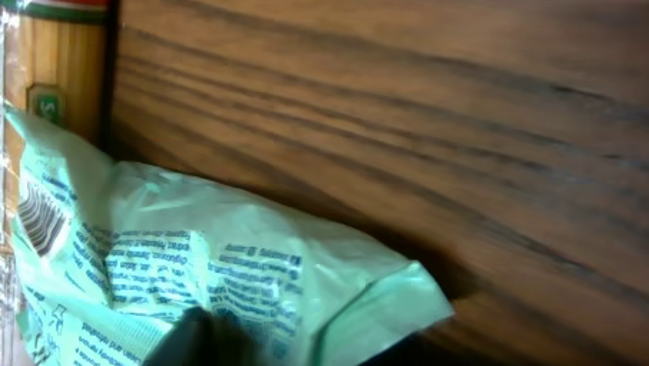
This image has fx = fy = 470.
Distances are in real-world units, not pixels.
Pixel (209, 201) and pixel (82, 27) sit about 0.072 m from each other.
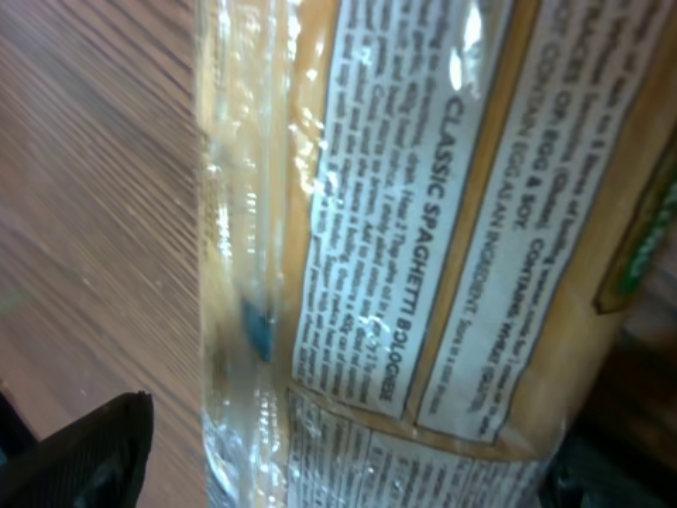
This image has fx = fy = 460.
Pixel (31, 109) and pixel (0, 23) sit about 0.031 m from each other.
